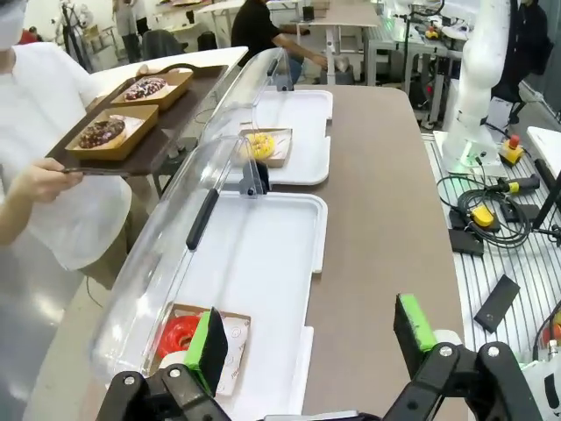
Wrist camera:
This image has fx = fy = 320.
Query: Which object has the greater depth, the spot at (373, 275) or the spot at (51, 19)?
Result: spot at (51, 19)
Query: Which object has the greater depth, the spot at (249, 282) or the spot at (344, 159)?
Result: spot at (344, 159)
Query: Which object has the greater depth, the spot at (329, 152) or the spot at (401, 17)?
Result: spot at (401, 17)
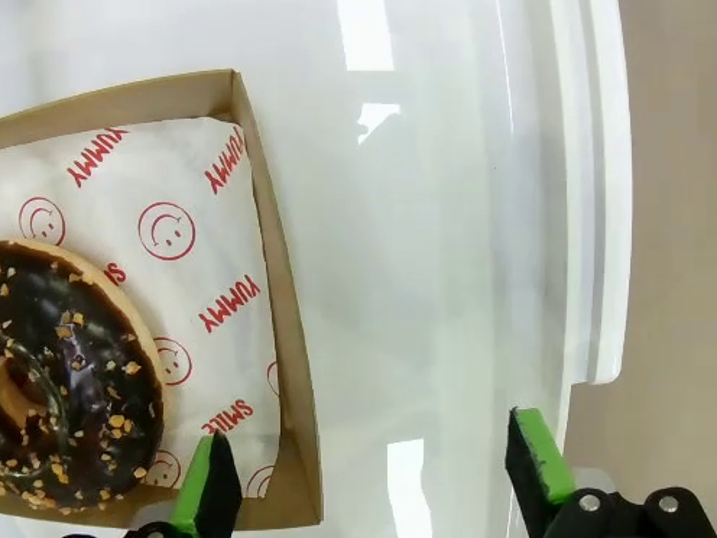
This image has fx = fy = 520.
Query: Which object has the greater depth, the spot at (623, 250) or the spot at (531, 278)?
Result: spot at (531, 278)
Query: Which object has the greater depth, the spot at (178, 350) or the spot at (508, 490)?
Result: spot at (508, 490)
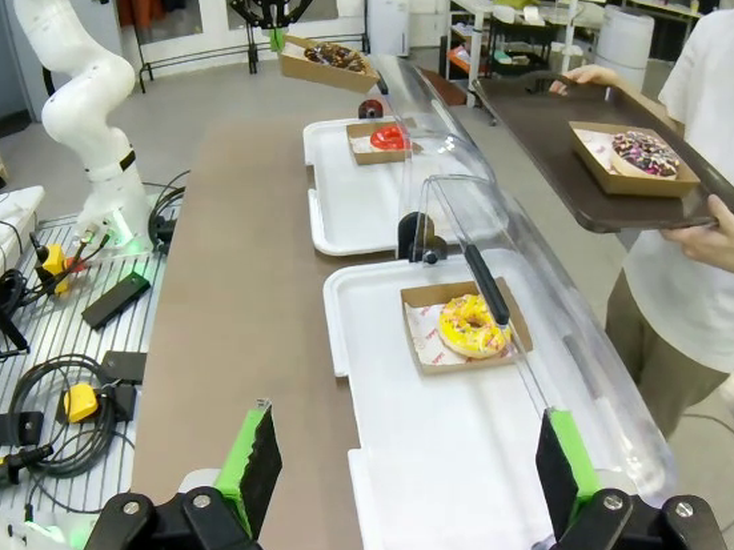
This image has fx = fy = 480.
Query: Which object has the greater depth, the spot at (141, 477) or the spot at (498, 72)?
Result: spot at (498, 72)
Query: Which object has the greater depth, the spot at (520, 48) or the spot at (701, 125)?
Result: spot at (520, 48)
